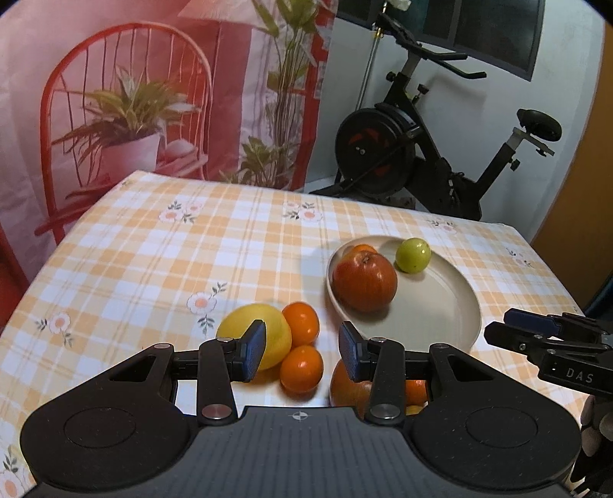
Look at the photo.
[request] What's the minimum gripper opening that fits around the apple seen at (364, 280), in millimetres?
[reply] 67 millimetres
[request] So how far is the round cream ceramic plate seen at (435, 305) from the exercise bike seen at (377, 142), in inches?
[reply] 46.6 inches
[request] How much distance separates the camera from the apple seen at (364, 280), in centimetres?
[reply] 27.6 centimetres
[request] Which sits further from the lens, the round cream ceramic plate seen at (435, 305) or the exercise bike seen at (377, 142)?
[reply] The exercise bike
